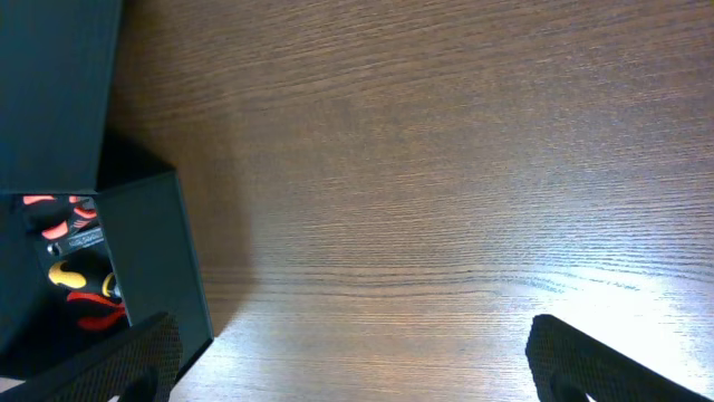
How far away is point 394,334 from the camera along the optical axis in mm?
317

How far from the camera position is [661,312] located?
260 millimetres

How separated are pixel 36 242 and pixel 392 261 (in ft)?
1.204

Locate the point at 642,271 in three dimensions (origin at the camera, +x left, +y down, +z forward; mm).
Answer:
(-205, 51, 255)

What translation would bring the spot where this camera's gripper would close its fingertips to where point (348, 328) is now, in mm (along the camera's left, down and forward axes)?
(4, 82, 231)

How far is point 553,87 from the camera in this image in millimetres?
233

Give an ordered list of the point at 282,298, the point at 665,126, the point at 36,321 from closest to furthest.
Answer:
the point at 665,126 < the point at 282,298 < the point at 36,321

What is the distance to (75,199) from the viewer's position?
33.0 centimetres

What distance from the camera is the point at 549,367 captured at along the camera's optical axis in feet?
0.280

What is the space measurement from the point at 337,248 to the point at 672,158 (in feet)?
0.787

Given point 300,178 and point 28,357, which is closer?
point 300,178

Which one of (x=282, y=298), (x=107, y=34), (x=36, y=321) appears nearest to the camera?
(x=107, y=34)

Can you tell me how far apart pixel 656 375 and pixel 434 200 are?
21.2 cm

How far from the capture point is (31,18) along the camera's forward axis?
269mm

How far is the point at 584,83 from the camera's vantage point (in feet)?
0.749

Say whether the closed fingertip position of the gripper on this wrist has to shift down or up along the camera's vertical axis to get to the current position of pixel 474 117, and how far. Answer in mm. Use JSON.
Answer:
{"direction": "up", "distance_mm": 91}

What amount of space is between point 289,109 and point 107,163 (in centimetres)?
17.6

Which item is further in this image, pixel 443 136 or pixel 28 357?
pixel 28 357

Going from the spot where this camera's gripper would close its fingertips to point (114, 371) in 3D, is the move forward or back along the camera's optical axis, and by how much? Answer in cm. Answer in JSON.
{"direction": "back", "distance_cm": 2.5}

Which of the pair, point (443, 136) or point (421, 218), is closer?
point (443, 136)

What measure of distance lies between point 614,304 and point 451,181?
15.2 centimetres

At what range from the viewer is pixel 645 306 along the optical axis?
262 millimetres

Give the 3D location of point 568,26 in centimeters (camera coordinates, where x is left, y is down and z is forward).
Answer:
(-13.2, -10.7, 22.1)

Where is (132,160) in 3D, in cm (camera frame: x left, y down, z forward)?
(19.9, -3.5, 32.3)

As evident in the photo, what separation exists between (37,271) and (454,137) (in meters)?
0.438

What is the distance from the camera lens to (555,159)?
246 millimetres

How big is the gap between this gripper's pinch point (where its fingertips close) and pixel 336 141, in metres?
0.198
